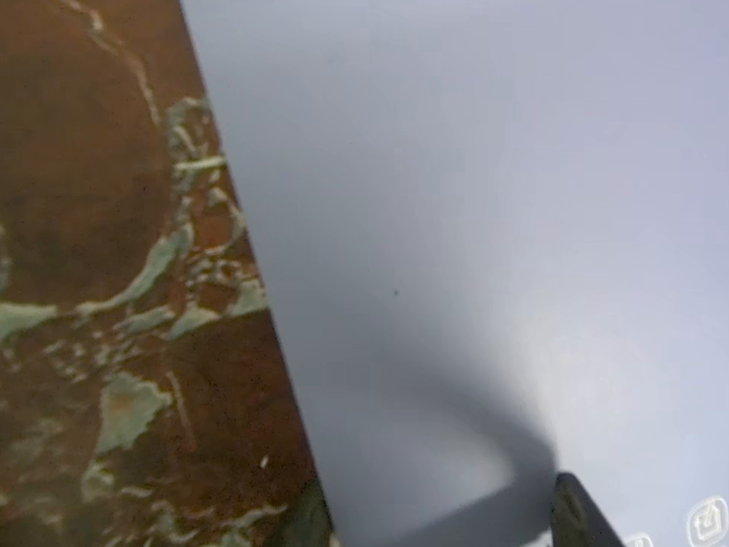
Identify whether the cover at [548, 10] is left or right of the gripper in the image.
right
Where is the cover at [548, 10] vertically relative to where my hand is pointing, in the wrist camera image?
3.1 inches up
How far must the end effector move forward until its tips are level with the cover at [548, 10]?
about 1.2 inches
